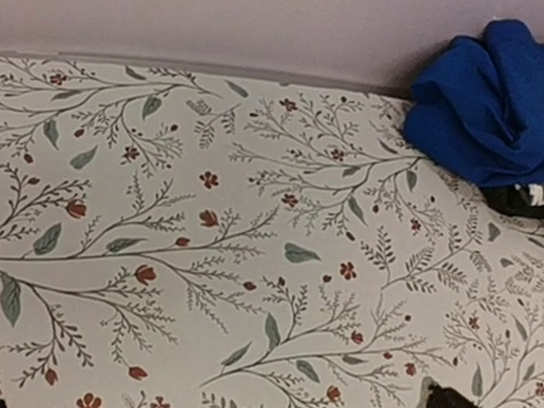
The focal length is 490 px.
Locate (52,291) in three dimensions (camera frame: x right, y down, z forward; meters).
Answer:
(-0.149, 0.062, 0.308)

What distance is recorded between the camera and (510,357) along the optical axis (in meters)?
0.43

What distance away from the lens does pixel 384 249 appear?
444mm

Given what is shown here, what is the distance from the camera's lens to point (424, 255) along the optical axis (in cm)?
45.9

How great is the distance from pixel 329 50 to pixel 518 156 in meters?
0.24

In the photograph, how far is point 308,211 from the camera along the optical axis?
17.16 inches

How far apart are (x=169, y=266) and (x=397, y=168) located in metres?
0.28

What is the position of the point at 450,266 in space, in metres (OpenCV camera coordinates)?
(0.178, 0.063, 0.464)

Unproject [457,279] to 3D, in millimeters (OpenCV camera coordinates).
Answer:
(184, 76, 458)

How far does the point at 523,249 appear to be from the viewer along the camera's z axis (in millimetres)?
526

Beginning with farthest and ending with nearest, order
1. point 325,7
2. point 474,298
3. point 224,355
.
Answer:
point 325,7
point 474,298
point 224,355

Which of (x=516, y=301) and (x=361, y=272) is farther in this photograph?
(x=516, y=301)

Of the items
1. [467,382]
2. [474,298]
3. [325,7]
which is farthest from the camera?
[325,7]

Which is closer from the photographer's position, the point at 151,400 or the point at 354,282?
the point at 151,400

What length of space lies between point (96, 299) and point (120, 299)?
0.02 meters

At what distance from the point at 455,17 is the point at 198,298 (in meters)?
0.46

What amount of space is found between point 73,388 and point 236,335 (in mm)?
121

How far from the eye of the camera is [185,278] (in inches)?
13.95

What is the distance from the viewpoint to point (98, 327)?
30.8 cm

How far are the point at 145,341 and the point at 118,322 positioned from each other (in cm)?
2.3

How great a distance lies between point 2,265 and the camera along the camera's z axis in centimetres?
30.3

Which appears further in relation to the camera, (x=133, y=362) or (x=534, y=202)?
(x=534, y=202)

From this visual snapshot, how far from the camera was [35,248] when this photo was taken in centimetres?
32.0
